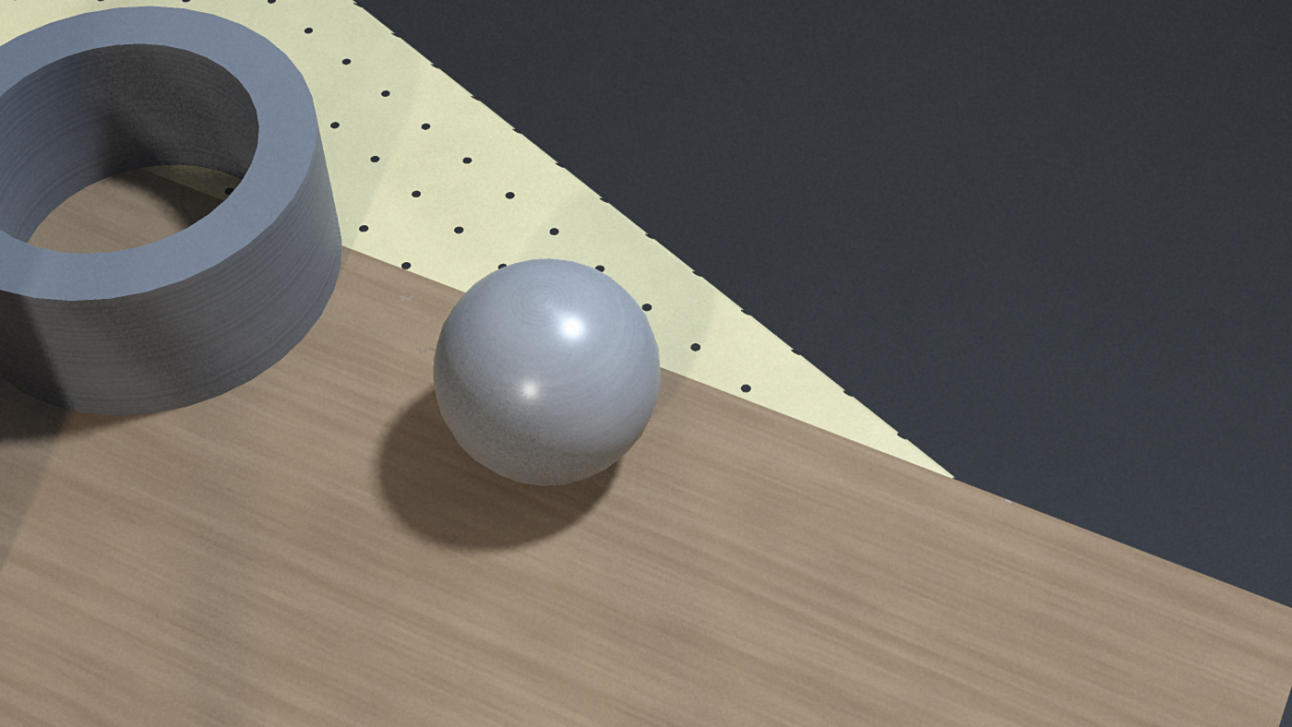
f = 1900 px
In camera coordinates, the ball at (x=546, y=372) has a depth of 0.448 m.
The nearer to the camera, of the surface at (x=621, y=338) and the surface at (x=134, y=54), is the surface at (x=621, y=338).
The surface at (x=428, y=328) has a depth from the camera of 0.521 m.
